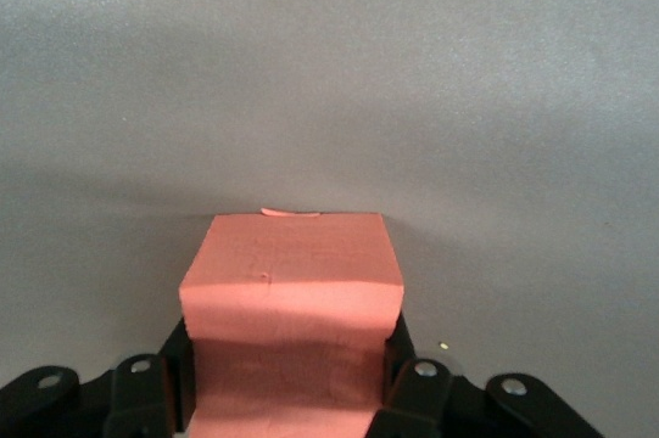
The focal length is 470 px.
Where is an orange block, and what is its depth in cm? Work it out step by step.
Pixel: (292, 298)
Endpoints: (188, 332), (390, 332)
Size in pixels = 390 - 188 = 202 px
True size ≈ 5.7 cm
Depth = focal length * true size / size in pixels = 470 * 5.7 / 202 = 13.3 cm
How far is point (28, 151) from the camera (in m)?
0.17
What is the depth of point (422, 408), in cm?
9.8
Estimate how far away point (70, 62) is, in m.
0.16
